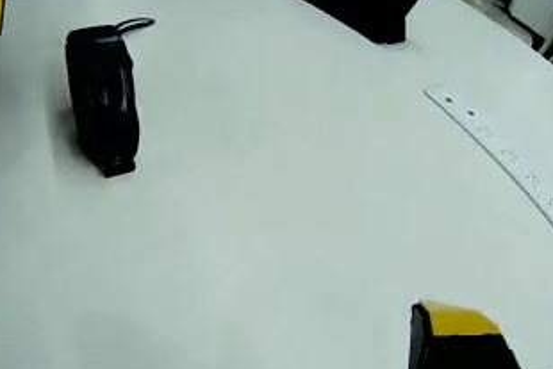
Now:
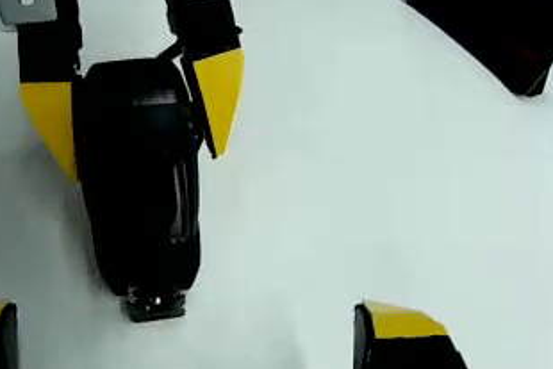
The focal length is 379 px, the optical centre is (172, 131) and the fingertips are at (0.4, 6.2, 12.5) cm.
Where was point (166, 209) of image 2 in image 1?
[119, 102]
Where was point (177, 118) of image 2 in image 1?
[120, 47]
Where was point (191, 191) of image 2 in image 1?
[131, 86]
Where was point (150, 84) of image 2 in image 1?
[103, 34]
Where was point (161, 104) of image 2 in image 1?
[110, 41]
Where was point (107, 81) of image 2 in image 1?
[79, 37]
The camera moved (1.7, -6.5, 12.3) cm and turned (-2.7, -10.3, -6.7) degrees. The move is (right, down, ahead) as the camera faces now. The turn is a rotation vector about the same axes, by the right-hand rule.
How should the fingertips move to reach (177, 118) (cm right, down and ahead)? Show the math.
In image 1: (120, 47)
Lens distortion: small
With the camera's turn undone = (120, 47) rotated by (2.7, 10.3, 6.7) degrees = (199, 27)
Shift in y = 27 − 118 = -91 px
Pixels from centre = 27 − 131 = -104 px
Depth = (focal length × move down − pixels from centre × move ahead) ÷ shift = (379 × (-6.5) − (-104) × 12.3) ÷ (-91) = (-2463.5 − (-1279.2)) ÷ (-91) = -1184.3 ÷ (-91) = 13.0 cm
Right of the camera = (x − centre x) × depth ÷ focal length = (177 − 172) × 13.0 ÷ 379 = 0.2 cm
Down from the camera = (y − centre y) × depth ÷ focal length = (118 − 131) × 13.0 ÷ 379 = -0.4 cm
Offset = (right, down, depth) − fingertips = (0.2, -0.4, 13.0) − (0.4, 6.2, 12.5) = (-0.2, -6.6, 0.5) cm
Between the fingers? no
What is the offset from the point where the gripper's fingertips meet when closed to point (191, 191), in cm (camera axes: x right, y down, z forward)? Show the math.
In image 1: (131, 86)
Lens distortion: small
With the camera's turn undone = (131, 86) rotated by (2.7, 10.3, 6.7) degrees = (206, 67)
Shift in y = 67 − 191 = -124 px
Pixels from centre = 67 − 131 = -64 px
Depth = (focal length × move down − pixels from centre × move ahead) ÷ shift = (379 × (-6.5) − (-64) × 12.3) ÷ (-124) = (-2463.5 − (-787.2)) ÷ (-124) = -1676.3 ÷ (-124) = 13.5 cm
Right of the camera = (x − centre x) × depth ÷ focal length = (191 − 172) × 13.5 ÷ 379 = 0.7 cm
Down from the camera = (y − centre y) × depth ÷ focal length = (191 − 131) × 13.5 ÷ 379 = 2.1 cm
Offset = (right, down, depth) − fingertips = (0.7, 2.1, 13.5) − (0.4, 6.2, 12.5) = (0.3, -4.1, 1.0) cm
Between the fingers? no
